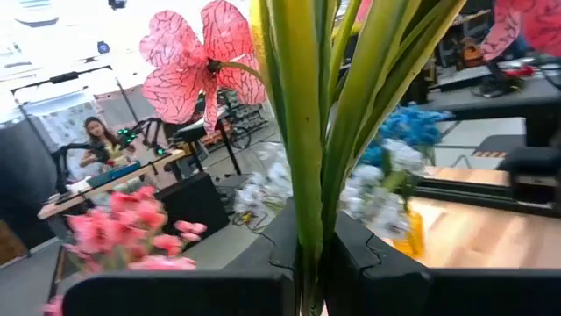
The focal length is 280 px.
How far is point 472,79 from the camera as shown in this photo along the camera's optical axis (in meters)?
1.049

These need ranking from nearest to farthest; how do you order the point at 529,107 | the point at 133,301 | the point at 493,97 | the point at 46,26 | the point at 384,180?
the point at 133,301 → the point at 384,180 → the point at 529,107 → the point at 493,97 → the point at 46,26

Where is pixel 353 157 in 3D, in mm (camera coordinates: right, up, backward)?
(19, 1, -77)

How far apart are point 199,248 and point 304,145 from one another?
285.3 centimetres

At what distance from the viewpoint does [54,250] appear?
12.563 ft

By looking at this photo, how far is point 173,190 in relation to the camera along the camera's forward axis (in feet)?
8.711

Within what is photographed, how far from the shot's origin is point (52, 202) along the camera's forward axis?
2.472m

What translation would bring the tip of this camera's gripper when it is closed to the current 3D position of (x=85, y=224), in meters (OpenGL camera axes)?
(-0.195, -0.040, -0.153)

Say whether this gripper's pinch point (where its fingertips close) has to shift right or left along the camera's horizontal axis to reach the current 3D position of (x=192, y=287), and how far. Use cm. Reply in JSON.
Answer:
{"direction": "left", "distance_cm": 2.1}

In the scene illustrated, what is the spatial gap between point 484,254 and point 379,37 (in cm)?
61.6

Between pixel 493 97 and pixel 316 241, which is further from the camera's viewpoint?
pixel 493 97

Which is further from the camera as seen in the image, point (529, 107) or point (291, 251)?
point (529, 107)

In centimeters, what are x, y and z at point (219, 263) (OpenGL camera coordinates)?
(-52.5, -85.1, -234.3)

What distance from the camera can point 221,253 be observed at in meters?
2.489

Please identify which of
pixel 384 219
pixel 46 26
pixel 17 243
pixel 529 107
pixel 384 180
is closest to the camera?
pixel 384 219

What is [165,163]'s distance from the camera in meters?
2.764

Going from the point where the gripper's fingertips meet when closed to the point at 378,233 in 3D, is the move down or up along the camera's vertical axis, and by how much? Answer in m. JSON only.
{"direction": "down", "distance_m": 0.043}

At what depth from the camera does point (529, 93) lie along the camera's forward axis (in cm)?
80.1

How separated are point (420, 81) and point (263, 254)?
1142 millimetres

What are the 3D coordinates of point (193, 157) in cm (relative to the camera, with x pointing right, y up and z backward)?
(-111.0, 3.9, -351.2)

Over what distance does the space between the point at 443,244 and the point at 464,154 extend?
8.226 ft

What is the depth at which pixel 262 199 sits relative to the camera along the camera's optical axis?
0.372m

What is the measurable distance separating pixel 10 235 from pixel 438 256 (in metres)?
5.354

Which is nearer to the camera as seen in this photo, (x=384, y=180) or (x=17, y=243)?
(x=384, y=180)

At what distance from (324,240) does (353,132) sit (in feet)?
0.099

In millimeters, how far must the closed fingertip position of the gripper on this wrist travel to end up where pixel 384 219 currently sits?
155

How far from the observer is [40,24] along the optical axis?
131.51 inches
